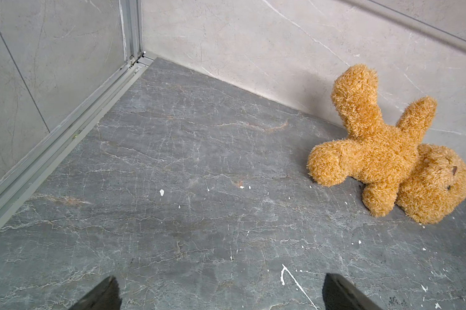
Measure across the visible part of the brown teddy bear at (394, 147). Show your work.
Physical size: about 20.6 cm
Edges: (366, 206), (419, 99)
Apparent size = sqrt((419 - 366)^2 + (206 - 99)^2) = 119 px
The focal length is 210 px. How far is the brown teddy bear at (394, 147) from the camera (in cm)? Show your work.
Distance from the camera = focal length * physical size / apparent size = 210 * 20.6 / 119 = 36.4 cm
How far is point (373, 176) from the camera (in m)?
0.389
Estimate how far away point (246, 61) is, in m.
0.503
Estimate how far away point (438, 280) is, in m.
0.336
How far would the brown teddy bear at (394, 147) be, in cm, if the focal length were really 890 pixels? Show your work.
Distance from the camera = focal length * physical size / apparent size = 890 * 20.6 / 119 = 154.1 cm
